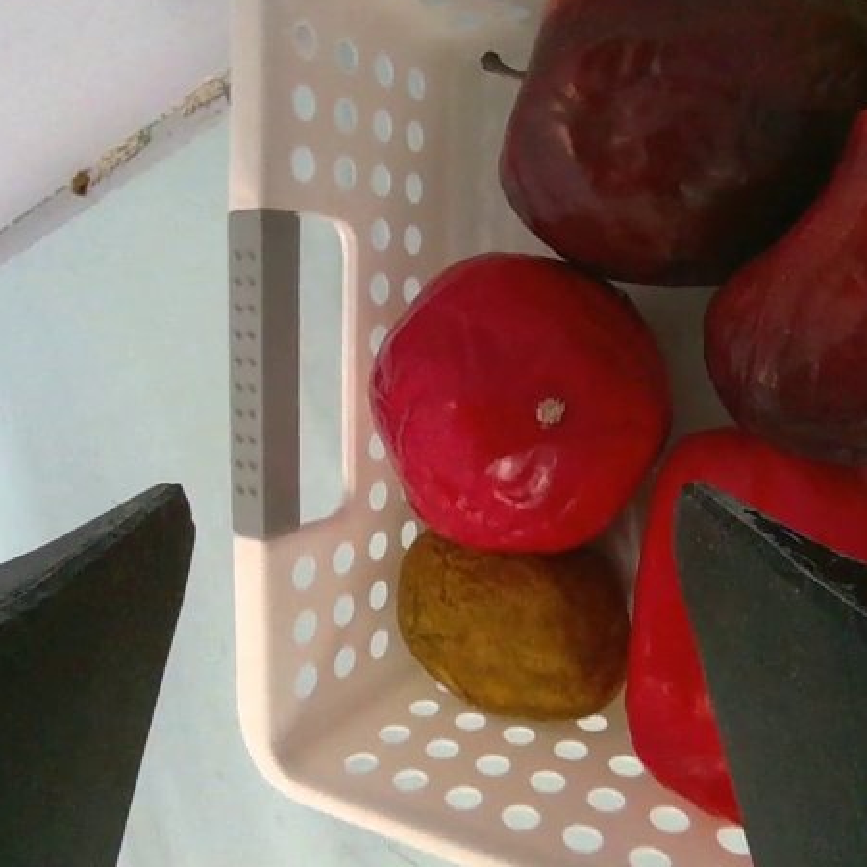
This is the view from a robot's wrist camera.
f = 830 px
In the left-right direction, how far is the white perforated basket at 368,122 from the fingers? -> Just about 1.7 cm to the left.
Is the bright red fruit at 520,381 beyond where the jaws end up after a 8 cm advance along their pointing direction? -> No
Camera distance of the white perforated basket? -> 21.8 cm or so.
